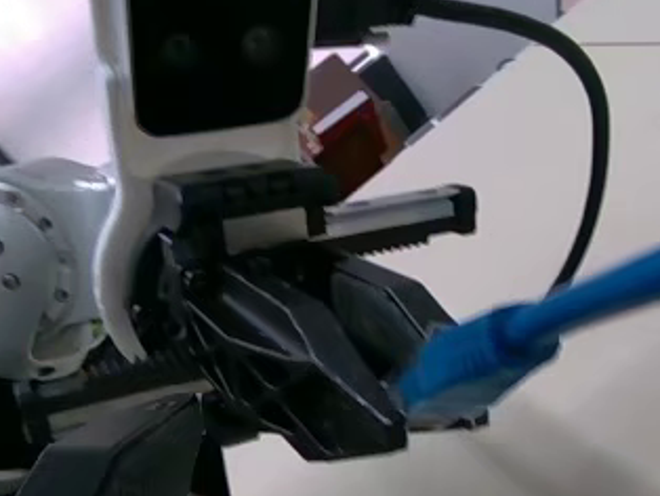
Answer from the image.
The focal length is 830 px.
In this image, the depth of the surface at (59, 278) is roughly 27.2 cm.
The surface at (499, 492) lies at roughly 31.1 cm from the camera.
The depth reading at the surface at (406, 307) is 14.1 cm.
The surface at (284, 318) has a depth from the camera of 14.6 cm.
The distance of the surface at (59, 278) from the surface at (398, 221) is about 11.9 cm.
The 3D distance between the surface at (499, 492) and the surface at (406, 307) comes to 19.7 cm.
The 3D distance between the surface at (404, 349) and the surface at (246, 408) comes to 3.9 cm.
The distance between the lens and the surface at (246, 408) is 15.8 cm.
